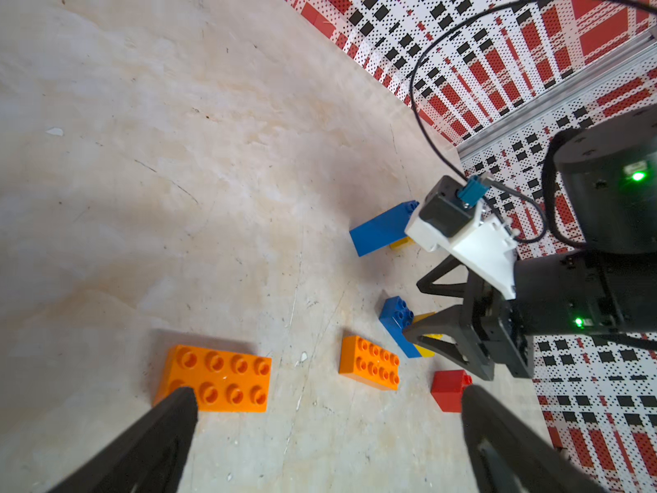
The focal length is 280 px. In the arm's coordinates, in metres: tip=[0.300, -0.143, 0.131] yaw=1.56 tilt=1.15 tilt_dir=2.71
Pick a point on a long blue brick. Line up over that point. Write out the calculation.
Long blue brick: pixel (382, 228)
Going straight down, the gripper lands at: (213, 405)
Error right in the picture ≈ 0.143 m
Error up in the picture ≈ 0.159 m
Picture right, in the arm's axes = (cos(yaw), sin(yaw)) = (cos(1.56), sin(1.56)) = (0.011, 1.000)
Picture up, in the arm's axes = (-sin(yaw), cos(yaw)) = (-1.000, 0.011)
Move = error right × picture right + error up × picture up = 0.143 × (0.011, 1.000) + 0.159 × (-1.000, 0.011) = (-0.157, 0.145) m
Goal = tip + move = (0.300, -0.143) + (-0.157, 0.145) = (0.143, 0.002) m
Length of the move = √((-0.157)² + 0.145²) = 0.214 m
Lined up before the move (within 0.02 m)? 0.214 ≥ 0.02, so no
